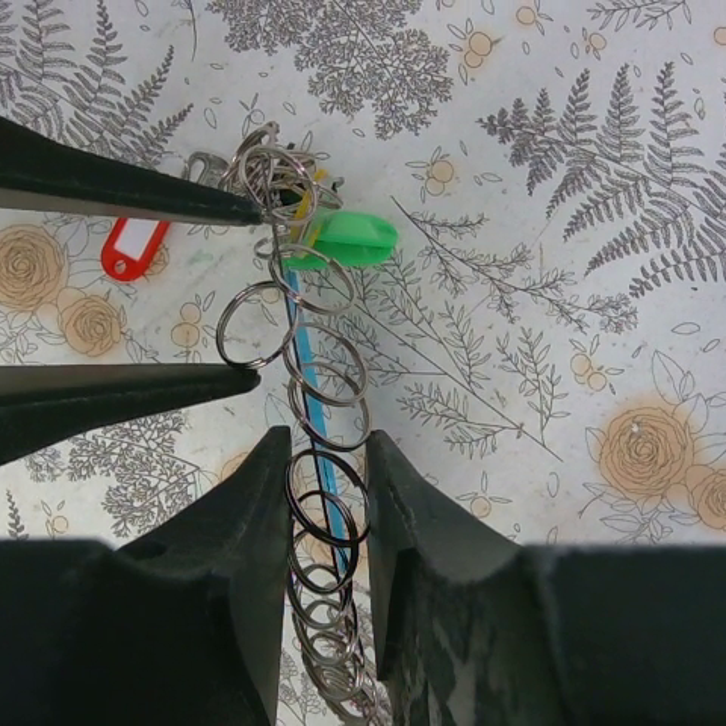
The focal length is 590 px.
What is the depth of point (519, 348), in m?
0.260
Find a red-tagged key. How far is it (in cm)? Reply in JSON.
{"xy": [133, 241], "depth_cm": 25.8}
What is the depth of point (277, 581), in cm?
11.6
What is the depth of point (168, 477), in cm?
26.2
